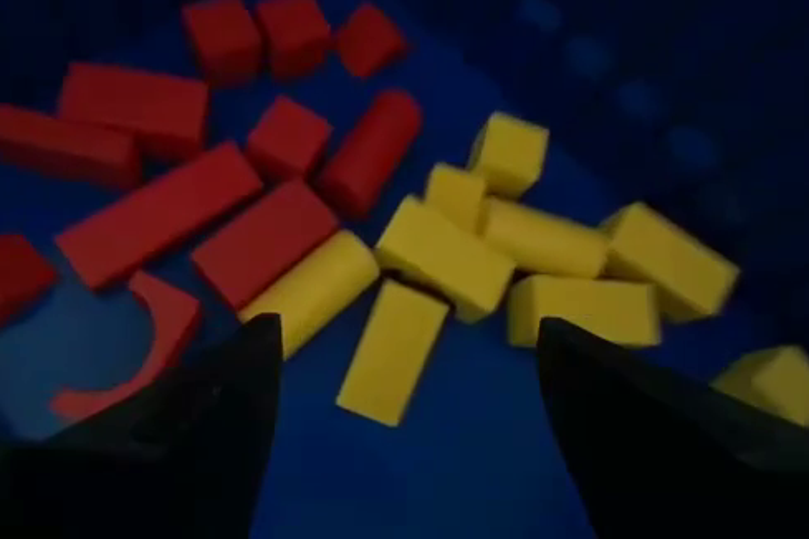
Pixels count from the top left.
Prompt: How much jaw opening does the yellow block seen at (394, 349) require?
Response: ~3.2 centimeters

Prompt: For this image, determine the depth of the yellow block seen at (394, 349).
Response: ~23.8 centimeters

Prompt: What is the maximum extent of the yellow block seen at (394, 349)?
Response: ~6.0 centimeters

